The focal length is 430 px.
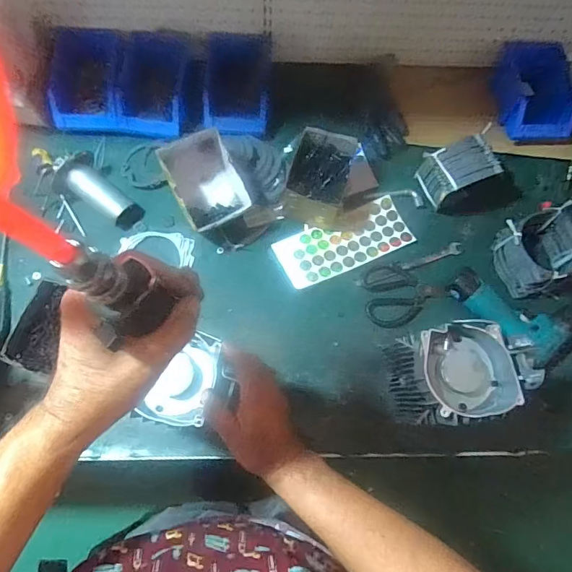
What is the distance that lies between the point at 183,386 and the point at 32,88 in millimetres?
602

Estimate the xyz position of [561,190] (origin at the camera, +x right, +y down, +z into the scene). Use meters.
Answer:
(0.528, -0.183, 0.816)

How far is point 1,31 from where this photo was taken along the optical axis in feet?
2.170

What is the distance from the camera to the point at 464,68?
0.870 meters

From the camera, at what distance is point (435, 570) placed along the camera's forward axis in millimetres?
338

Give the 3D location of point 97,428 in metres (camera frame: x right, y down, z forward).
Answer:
(-0.131, 0.099, 0.296)

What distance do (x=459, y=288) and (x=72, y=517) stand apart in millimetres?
874

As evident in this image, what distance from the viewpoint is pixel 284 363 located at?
71.6cm

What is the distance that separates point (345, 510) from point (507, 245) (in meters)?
0.551

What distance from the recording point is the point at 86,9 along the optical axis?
0.754 metres

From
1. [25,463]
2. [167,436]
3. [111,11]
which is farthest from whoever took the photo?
[111,11]

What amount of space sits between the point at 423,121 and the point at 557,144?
0.259 meters

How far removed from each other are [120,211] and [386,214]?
0.480 meters

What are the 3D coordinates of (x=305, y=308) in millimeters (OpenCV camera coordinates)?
(34, 39, 733)

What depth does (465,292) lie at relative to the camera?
71.9 centimetres

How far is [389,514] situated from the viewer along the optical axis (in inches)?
15.39

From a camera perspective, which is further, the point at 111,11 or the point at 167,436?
the point at 111,11

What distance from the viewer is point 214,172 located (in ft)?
2.509

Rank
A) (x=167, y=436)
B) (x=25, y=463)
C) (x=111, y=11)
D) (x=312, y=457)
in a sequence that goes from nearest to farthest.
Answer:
(x=25, y=463), (x=312, y=457), (x=167, y=436), (x=111, y=11)

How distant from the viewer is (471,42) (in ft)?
2.681

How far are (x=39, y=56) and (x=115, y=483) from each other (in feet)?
2.728

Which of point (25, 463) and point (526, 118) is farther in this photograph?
point (526, 118)

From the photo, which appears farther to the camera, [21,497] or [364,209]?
[364,209]
